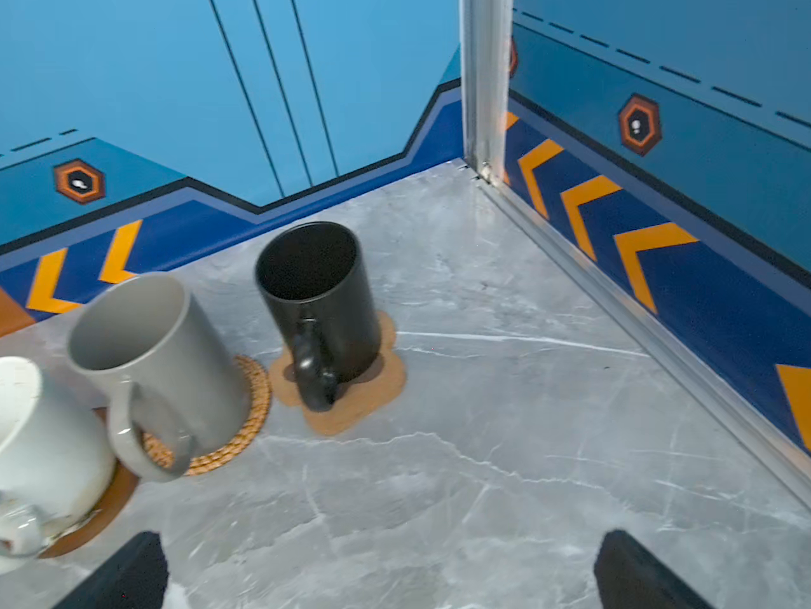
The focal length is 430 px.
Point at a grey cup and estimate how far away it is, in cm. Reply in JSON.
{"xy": [140, 332], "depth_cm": 31.6}
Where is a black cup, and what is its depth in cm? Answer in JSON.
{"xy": [309, 306], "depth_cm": 29.0}
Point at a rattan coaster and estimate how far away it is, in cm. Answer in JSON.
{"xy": [208, 462], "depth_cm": 33.4}
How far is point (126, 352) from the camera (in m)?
0.310
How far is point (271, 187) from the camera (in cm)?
52.2
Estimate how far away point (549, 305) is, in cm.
38.2
